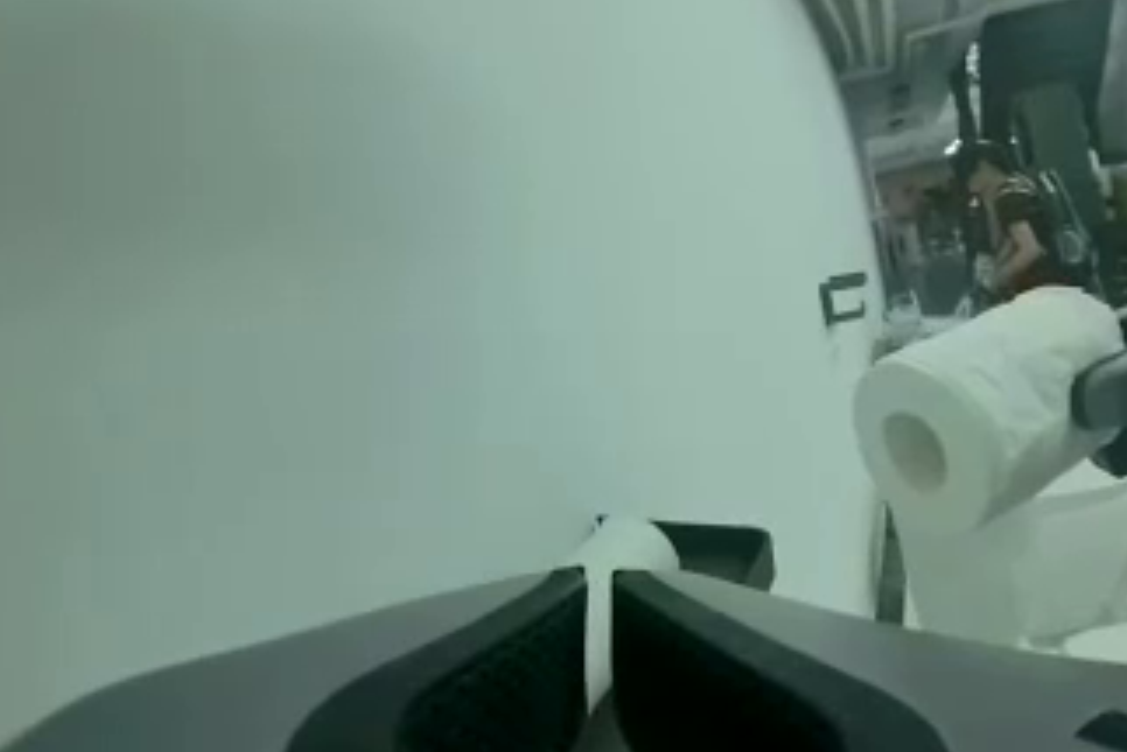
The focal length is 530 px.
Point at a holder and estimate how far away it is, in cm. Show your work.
Position in the image: (719, 557)
Endpoints: (678, 552), (773, 558)
Span in pixels = √((773 - 678)² + (558 - 552)²) = 95 px
Physical span ≈ 4.6 cm
Distance = focal length × physical span / span in pixels = 530 × 4.6 / 95 = 25.7 cm
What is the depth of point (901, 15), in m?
3.847
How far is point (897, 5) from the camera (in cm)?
363.4
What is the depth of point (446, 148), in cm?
23.7
